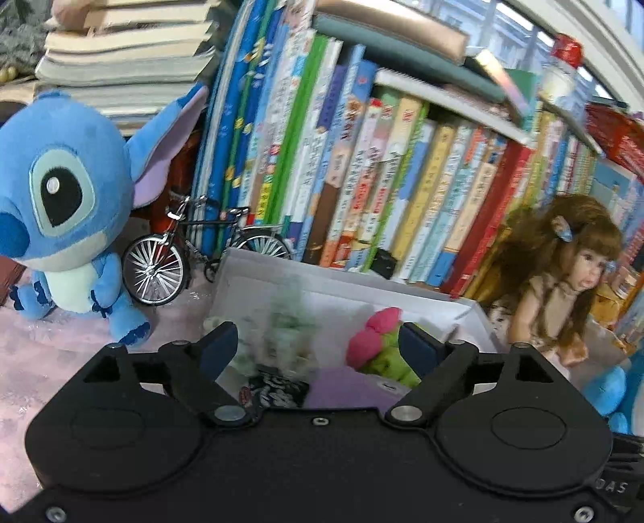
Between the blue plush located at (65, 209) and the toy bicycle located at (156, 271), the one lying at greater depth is the toy bicycle.
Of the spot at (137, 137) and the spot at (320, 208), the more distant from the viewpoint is the spot at (320, 208).
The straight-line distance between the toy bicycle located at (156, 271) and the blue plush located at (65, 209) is 13.1 centimeters.
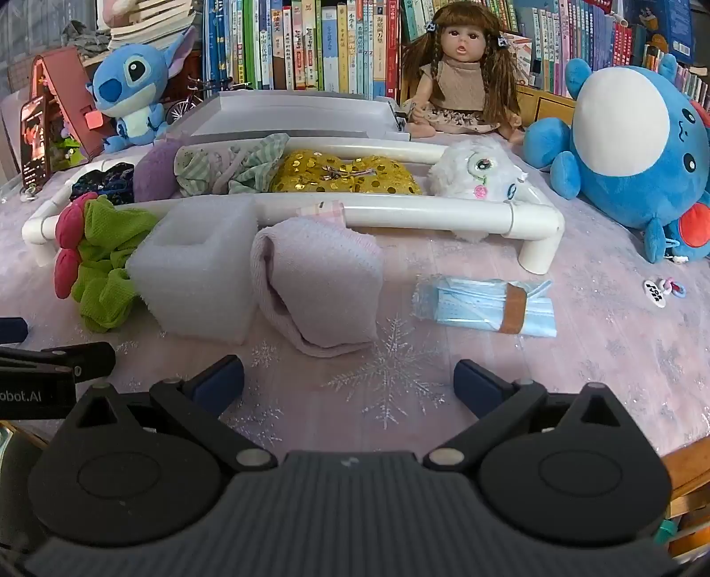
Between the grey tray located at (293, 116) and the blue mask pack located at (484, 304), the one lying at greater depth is the grey tray.
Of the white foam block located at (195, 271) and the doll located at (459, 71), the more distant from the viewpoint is the doll.
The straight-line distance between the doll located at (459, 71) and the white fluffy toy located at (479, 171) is 30.1 centimeters.
